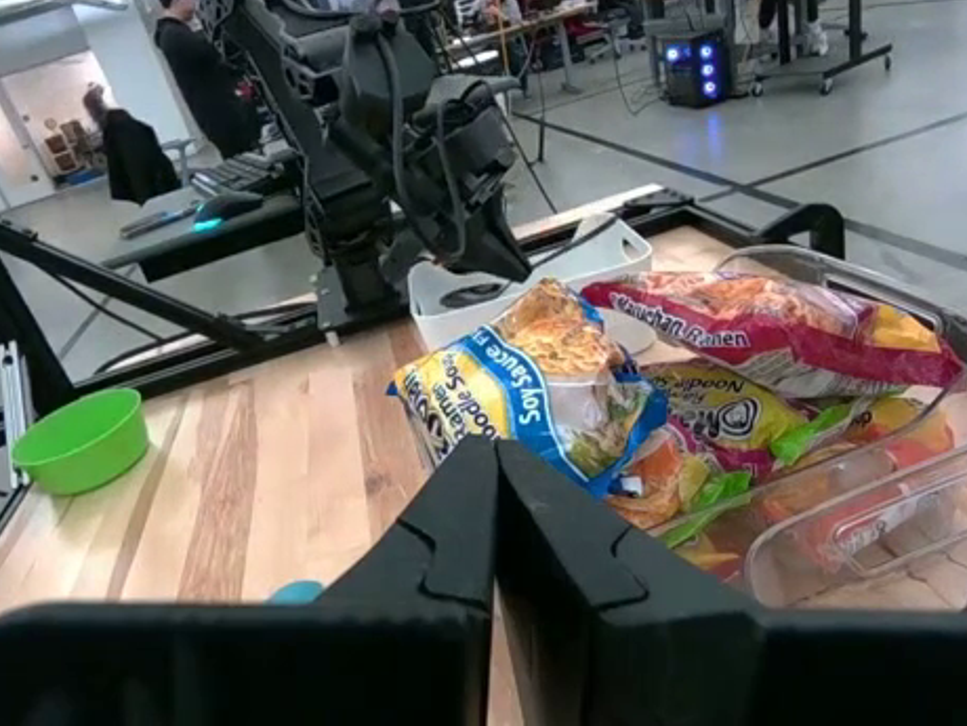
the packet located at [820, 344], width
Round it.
Maybe 4 cm.
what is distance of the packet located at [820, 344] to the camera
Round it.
Depth: 28 cm.
